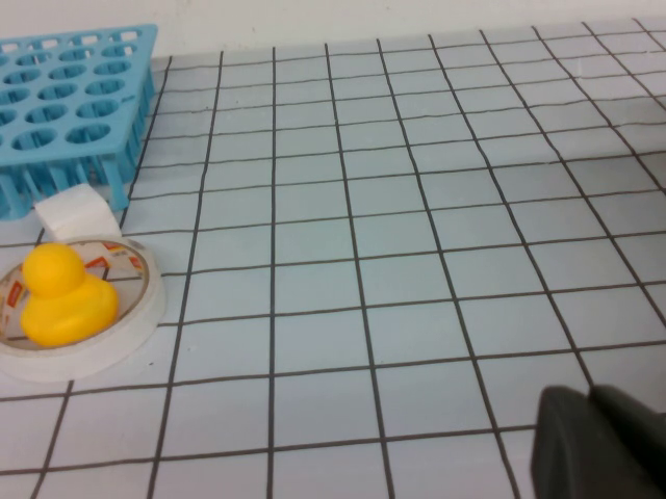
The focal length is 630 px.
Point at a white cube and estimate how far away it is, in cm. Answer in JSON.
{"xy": [75, 214], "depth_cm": 35.4}
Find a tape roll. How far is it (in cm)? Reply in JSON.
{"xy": [125, 333], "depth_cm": 30.0}
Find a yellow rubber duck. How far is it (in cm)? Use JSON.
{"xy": [65, 296], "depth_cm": 30.2}
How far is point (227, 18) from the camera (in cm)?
56.1
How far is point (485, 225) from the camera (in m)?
0.374
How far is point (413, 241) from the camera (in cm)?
36.5
